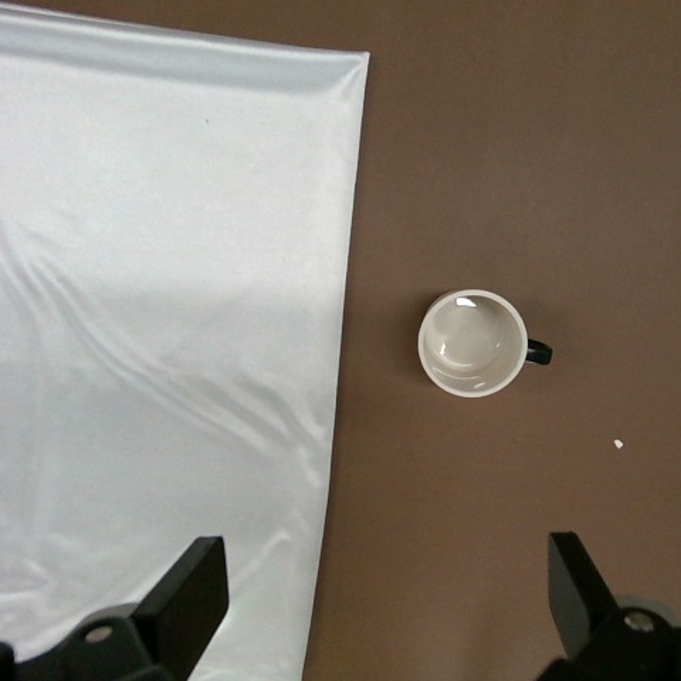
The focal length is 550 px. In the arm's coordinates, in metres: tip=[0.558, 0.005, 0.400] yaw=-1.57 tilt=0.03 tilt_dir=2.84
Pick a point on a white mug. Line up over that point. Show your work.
White mug: at (470, 344)
Spot straight below the gripper: (413, 343)
Error right in the picture ≈ 0.057 m
Error up in the picture ≈ 0.000 m
Picture right, in the arm's axes = (cos(yaw), sin(yaw)) = (cos(-1.57), sin(-1.57)) = (0.001, -1.000)
Picture up, in the arm's axes = (-sin(yaw), cos(yaw)) = (1.000, 0.001)
Move = error right · picture right + error up · picture up = 0.057 · (0.001, -1.000) + 0.000 · (1.000, 0.001) = (0.000, -0.057) m
Goal = tip + move = (0.558, 0.005) + (0.000, -0.057) = (0.558, -0.052) m
Distance to move = √(0.000² + (-0.057)²) = 0.057 m
Lined up before moving (within 0.02 m)? 0.057 ≥ 0.02, so no
